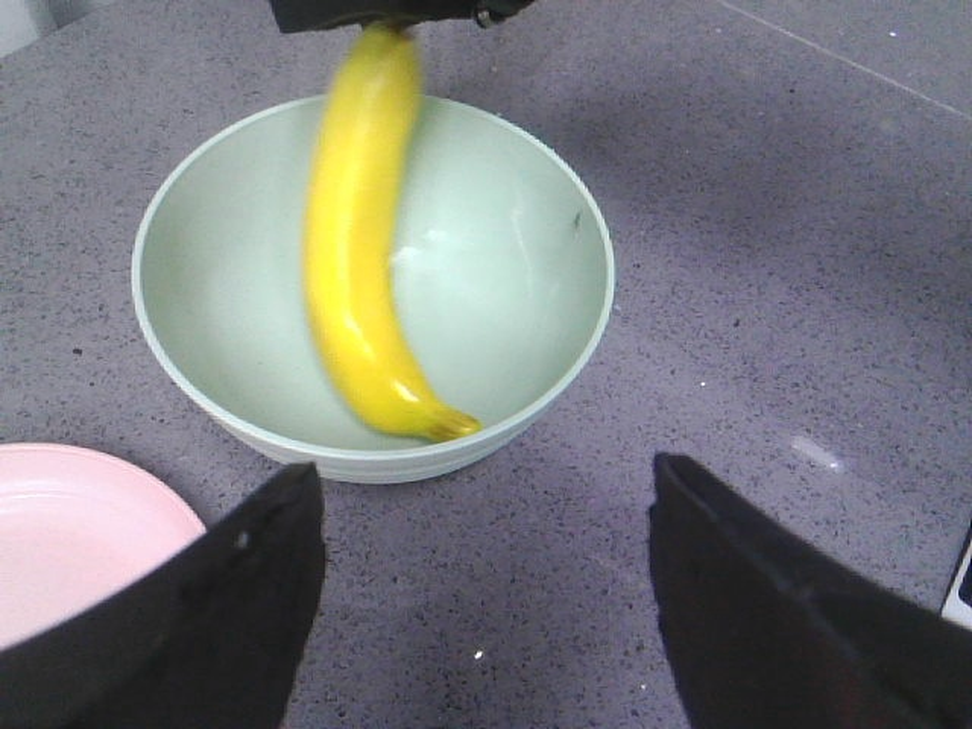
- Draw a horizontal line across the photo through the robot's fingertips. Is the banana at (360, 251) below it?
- No
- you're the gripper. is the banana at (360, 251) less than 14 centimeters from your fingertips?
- No
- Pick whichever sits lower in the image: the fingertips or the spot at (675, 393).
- The fingertips
